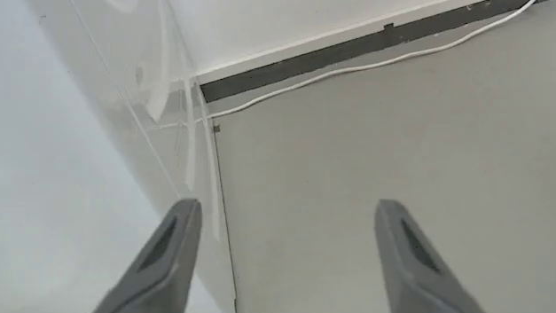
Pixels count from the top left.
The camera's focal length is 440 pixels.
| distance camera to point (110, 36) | 0.353 m |
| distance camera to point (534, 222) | 0.550 m |
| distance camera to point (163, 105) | 0.468 m |
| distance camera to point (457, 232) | 0.564 m |
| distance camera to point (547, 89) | 0.716 m |
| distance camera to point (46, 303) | 0.395 m |
